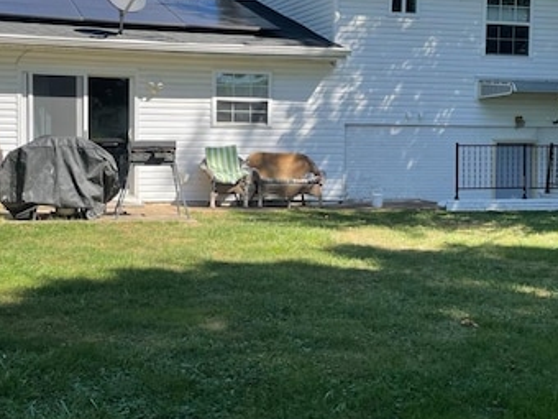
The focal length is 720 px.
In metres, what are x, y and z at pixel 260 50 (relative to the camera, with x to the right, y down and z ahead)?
(-0.29, -2.45, 10.99)

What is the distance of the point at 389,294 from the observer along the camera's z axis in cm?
521

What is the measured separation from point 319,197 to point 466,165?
10.5ft

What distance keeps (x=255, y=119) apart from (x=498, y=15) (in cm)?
484

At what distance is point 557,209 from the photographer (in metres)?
11.8

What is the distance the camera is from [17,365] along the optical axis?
332cm

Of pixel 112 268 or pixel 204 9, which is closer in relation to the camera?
pixel 112 268

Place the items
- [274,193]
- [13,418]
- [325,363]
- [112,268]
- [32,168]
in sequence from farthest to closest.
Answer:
[274,193], [32,168], [112,268], [325,363], [13,418]

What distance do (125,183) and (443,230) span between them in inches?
183

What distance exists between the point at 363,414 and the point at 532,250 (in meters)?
5.01

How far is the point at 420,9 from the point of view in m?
12.5

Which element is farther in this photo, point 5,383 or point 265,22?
point 265,22

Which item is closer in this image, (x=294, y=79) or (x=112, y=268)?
(x=112, y=268)

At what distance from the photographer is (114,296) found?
480 centimetres

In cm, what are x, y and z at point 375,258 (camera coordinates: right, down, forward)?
(86, 44, 670)

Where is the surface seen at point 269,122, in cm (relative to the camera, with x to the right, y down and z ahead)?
(-16, -143, 1175)

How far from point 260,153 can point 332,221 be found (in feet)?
8.57

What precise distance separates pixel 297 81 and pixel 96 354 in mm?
8840

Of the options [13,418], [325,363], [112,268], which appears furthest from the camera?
[112,268]

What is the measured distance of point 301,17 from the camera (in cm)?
1311

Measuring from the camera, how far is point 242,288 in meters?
5.21

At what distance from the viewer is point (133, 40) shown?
1028 centimetres

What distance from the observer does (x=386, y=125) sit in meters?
12.6
